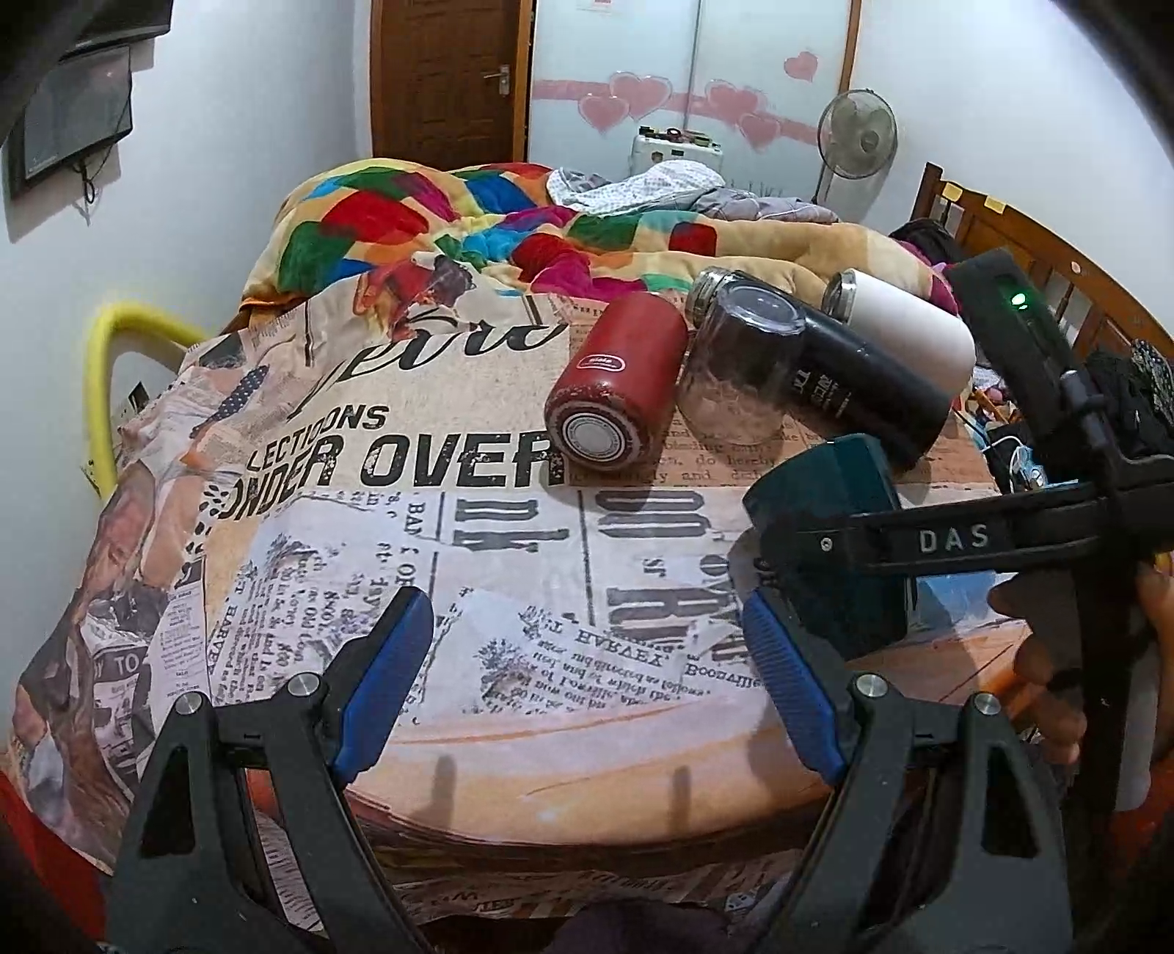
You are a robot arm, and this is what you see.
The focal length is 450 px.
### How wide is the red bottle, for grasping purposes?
approx. 5.6 centimetres

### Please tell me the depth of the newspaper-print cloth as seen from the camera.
approx. 15.4 centimetres

